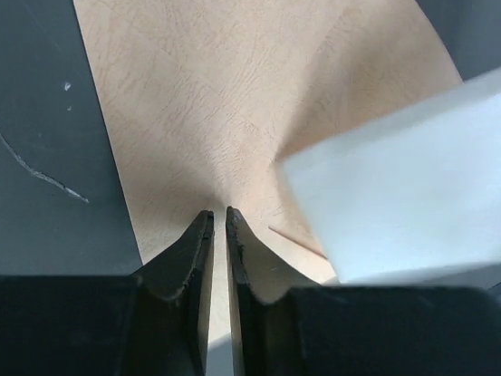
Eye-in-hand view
Quick one: fingertip distance to the thin scratch at (21, 161)? Tell me briefly. My estimate: 3.0 inches.
